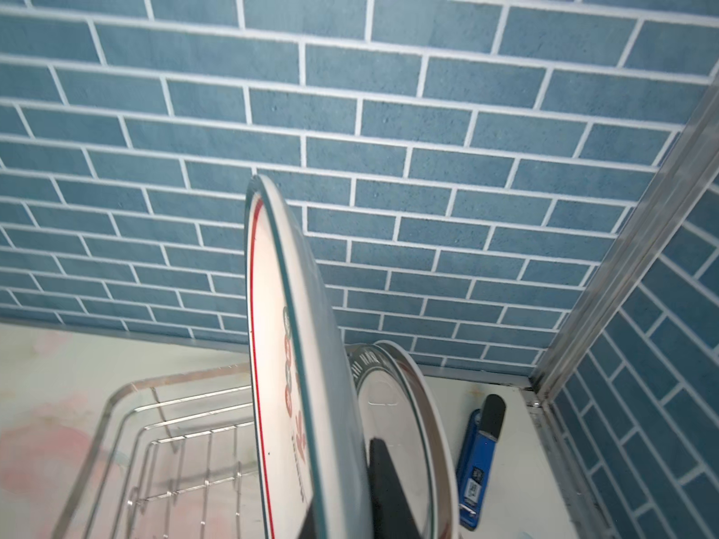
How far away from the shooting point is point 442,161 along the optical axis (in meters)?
0.372

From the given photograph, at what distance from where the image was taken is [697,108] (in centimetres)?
33.7

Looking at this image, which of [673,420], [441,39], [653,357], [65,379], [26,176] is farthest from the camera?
[65,379]

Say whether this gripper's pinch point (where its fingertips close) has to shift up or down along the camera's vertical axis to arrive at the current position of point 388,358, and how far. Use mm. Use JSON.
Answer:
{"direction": "down", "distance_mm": 26}

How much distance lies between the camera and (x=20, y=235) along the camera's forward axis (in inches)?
18.05

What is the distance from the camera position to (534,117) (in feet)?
1.130

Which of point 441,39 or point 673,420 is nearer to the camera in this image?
point 441,39

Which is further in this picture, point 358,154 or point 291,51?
point 358,154

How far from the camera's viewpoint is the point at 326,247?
0.440m

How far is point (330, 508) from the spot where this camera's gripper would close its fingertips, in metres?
0.043

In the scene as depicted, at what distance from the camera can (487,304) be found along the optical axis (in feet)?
1.575

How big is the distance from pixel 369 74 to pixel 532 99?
177 mm

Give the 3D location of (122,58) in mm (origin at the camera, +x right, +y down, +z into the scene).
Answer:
(-256, -213, 331)

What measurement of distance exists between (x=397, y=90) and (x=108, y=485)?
0.544m

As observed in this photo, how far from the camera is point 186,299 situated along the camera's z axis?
0.509 meters

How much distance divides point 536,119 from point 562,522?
17.64 inches

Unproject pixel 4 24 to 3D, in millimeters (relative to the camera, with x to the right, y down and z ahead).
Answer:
(-371, -239, 322)

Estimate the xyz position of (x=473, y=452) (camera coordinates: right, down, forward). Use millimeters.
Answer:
(144, 216, 376)

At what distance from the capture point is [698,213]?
1.144 ft

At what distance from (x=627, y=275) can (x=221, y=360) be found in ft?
2.005

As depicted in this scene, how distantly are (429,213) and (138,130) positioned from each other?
0.374 meters

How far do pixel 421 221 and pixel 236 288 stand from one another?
30.8cm

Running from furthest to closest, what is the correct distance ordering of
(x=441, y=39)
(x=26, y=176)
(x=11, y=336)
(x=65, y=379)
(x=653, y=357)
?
1. (x=11, y=336)
2. (x=65, y=379)
3. (x=26, y=176)
4. (x=653, y=357)
5. (x=441, y=39)

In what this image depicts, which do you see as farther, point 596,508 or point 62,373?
point 62,373

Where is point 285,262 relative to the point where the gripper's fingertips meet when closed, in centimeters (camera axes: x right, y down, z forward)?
(-1.5, -5.6, -2.0)

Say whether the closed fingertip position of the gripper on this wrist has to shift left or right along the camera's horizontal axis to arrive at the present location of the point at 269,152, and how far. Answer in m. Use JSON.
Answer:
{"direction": "left", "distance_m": 0.107}

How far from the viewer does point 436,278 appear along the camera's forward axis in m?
0.460
